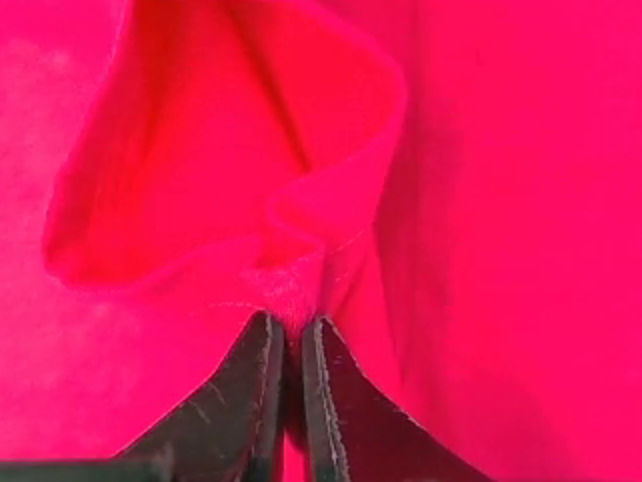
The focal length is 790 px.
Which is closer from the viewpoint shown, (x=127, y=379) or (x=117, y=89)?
(x=117, y=89)

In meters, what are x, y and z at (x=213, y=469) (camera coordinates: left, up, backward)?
(0.011, -0.022, -0.077)

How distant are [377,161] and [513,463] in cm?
7.8

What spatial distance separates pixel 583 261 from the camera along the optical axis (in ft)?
0.571

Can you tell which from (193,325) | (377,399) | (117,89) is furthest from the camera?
(193,325)

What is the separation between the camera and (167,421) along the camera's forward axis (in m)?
0.093

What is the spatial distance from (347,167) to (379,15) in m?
0.043

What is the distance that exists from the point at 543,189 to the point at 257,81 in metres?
0.067

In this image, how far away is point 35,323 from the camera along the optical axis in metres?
0.210

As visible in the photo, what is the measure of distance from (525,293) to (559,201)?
0.071 ft

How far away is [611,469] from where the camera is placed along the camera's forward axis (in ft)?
0.585

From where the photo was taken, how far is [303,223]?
6.04 inches

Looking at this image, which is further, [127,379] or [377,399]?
[127,379]

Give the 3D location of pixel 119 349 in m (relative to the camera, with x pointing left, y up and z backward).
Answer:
(0.053, -0.028, -0.205)

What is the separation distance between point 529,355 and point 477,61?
6.7cm

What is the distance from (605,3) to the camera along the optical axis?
167 millimetres

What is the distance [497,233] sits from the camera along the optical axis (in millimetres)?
178

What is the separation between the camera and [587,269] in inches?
6.85

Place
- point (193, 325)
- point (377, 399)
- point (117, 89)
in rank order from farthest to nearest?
point (193, 325) → point (117, 89) → point (377, 399)

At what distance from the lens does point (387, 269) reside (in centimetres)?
18.5

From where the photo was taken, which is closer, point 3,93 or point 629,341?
point 629,341

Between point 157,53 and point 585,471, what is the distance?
13.3cm

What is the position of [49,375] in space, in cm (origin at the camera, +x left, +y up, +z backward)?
(7.4, -3.6, -21.0)
